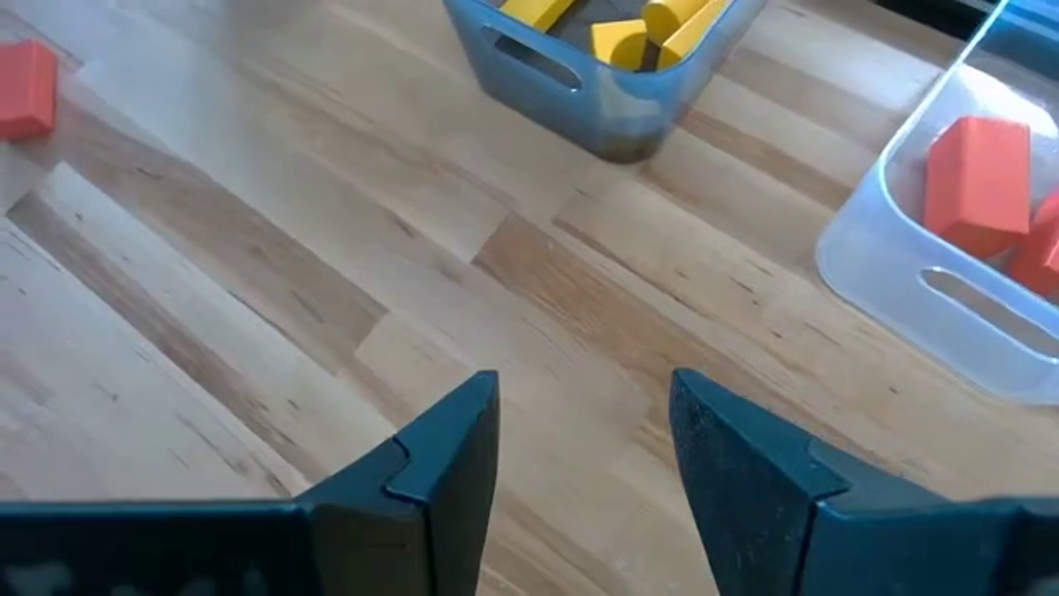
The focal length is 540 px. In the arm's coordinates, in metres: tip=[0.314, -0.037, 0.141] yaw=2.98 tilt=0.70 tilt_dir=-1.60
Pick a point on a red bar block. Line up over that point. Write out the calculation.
Red bar block: pixel (27, 58)
Spot straight below the gripper: (596, 445)
Offset right in the image ≈ -0.348 m
Offset up in the image ≈ 0.233 m
Image right, in the arm's axes = (cos(yaw), sin(yaw)) = (cos(2.98), sin(2.98)) = (-0.987, 0.161)
Image up, in the arm's axes = (-sin(yaw), cos(yaw)) = (-0.161, -0.987)
Move = offset right · image right + offset up · image up = -0.348 · (-0.987, 0.161) + 0.233 · (-0.161, -0.987) = (0.306, -0.286) m
Target = tip + move = (0.314, -0.037) + (0.306, -0.286) = (0.620, -0.323) m
Distance to move = √(0.306² + (-0.286)²) = 0.419 m
Lined up already (within 0.02 m)? 0.419 ≥ 0.02, so no
